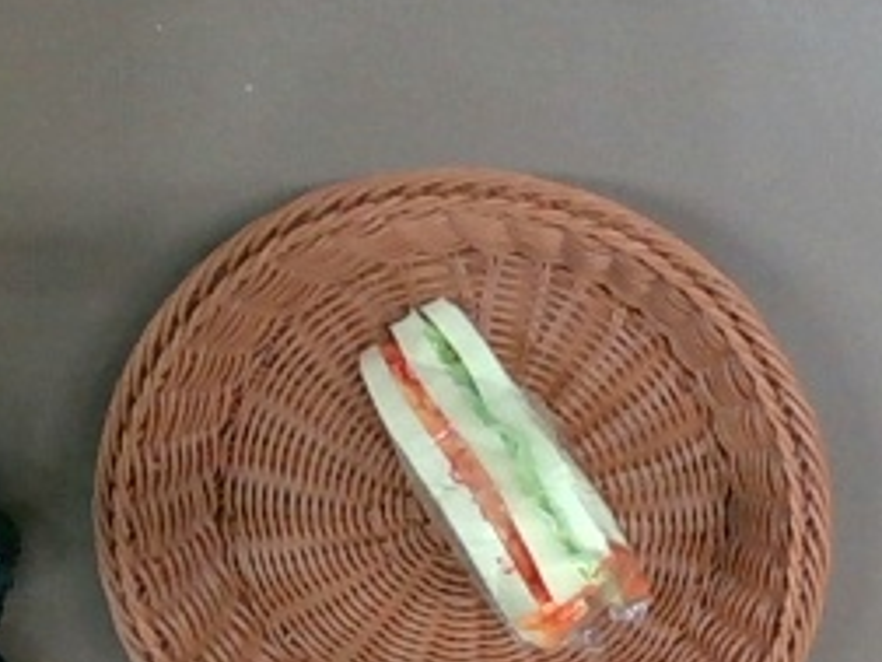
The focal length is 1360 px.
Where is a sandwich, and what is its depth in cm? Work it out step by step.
Position in the image: (512, 495)
Edge pixels: (443, 517), (559, 439)
Size in the image = sqrt((559 - 443)^2 + (517 - 439)^2) = 140 px
True size: about 5.1 cm
Depth = focal length * true size / size in the image = 1360 * 5.1 / 140 = 49.5 cm
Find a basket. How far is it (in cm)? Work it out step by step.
Position in the image: (302, 618)
Edge pixels: (96, 516), (827, 516)
Size in the image = 827 - 96 = 731 px
True size: about 29.1 cm
Depth = focal length * true size / size in the image = 1360 * 29.1 / 731 = 54.1 cm
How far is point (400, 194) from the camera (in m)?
0.508
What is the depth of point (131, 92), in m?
0.551
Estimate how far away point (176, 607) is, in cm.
56.7
